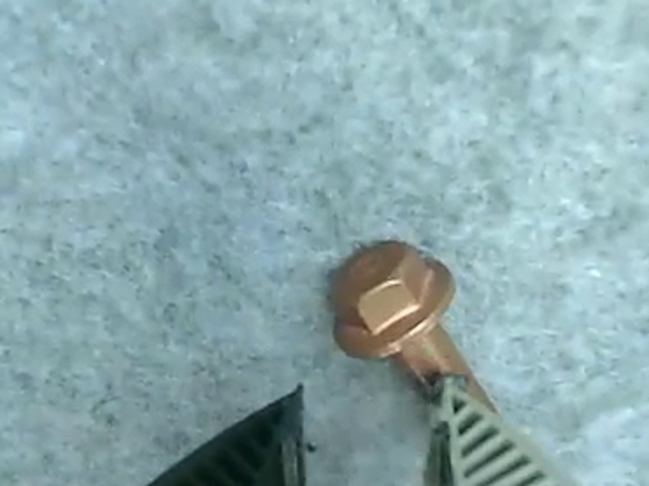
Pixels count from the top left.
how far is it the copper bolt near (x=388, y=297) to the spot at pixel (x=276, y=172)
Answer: 2.7 centimeters
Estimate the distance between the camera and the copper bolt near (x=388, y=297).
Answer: 12.7 centimeters
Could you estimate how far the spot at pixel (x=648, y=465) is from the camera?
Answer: 14.4 centimeters
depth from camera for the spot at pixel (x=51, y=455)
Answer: 16.0 centimeters
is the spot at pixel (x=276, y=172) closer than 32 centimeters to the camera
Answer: yes
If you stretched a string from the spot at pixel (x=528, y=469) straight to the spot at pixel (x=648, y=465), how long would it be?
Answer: 6.0 centimeters
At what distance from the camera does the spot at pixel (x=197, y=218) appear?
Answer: 13.3 centimeters
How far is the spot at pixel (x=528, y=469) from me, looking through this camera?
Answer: 9.7 centimeters
